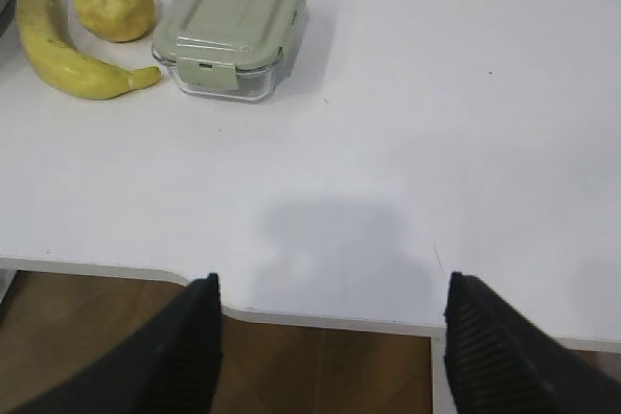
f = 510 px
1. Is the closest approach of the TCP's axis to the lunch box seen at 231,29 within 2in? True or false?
false
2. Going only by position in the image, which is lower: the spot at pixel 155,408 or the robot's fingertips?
The spot at pixel 155,408 is lower in the image.
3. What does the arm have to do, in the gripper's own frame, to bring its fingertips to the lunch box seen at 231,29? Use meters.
Move the gripper 0.07m to the left, 0.03m up and 0.32m forward.
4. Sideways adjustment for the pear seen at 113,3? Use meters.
Best guess: 0.18m to the left.
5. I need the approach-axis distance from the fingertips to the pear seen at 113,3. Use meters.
Around 0.38m to go.
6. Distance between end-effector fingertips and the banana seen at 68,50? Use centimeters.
The gap is 40cm.
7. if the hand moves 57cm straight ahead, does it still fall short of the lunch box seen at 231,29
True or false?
false
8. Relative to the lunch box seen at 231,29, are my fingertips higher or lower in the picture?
In the picture, the fingertips appear lower than the lunch box seen at 231,29.
